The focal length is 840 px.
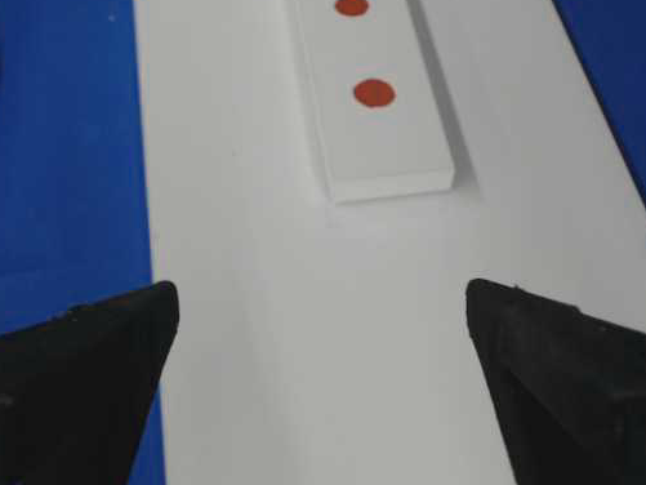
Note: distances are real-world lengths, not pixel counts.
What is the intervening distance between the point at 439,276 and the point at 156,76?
18.4 centimetres

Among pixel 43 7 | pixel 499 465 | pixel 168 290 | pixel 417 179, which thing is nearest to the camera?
pixel 168 290

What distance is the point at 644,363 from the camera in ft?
0.323

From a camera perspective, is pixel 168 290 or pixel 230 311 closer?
pixel 168 290

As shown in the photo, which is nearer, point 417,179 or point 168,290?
point 168,290

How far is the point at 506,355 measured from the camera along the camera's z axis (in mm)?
133

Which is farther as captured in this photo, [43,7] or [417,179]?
[43,7]

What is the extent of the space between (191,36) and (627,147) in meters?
0.232

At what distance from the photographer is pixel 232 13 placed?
1.509 feet

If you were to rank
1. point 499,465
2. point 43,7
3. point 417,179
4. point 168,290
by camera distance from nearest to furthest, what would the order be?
point 168,290, point 499,465, point 417,179, point 43,7

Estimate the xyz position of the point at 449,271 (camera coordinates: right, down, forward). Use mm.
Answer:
(55, 13, 364)

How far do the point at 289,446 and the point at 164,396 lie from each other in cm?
5.5

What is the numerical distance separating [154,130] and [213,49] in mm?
61

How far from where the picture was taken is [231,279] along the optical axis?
36.5cm

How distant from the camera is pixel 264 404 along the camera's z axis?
13.07 inches

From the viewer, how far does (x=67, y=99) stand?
432 mm

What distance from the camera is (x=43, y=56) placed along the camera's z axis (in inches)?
17.75

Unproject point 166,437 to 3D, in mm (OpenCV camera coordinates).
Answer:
(-61, 76, 325)

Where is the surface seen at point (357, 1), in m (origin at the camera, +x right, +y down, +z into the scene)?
(0.018, -0.122, 0.429)

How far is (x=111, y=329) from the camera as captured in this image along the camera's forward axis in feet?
0.397

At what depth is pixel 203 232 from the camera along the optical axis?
1.242ft

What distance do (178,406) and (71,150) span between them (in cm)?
15.3
